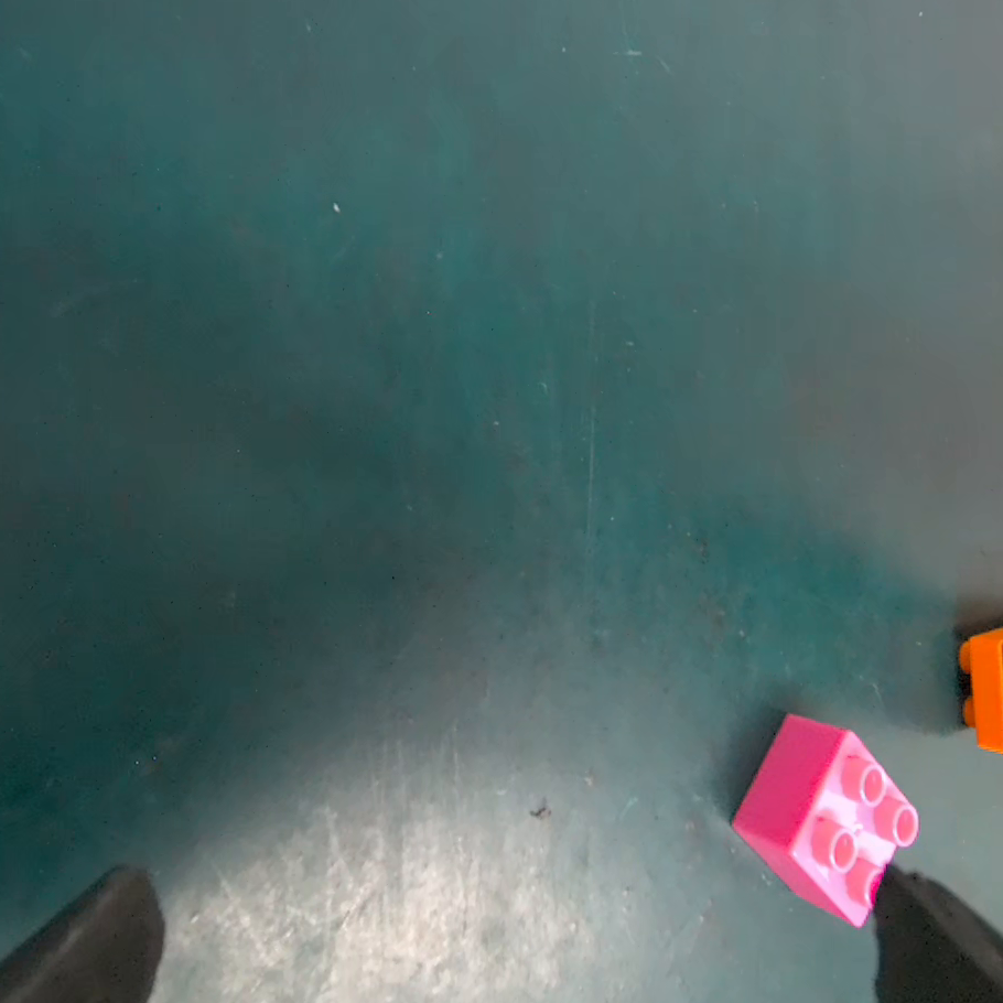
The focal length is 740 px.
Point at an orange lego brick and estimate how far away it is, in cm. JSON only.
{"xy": [985, 715], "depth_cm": 21.6}
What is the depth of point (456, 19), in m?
0.147
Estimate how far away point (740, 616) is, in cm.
18.0
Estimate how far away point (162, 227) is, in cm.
12.0
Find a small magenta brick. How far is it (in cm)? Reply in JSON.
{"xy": [823, 820], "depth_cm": 16.7}
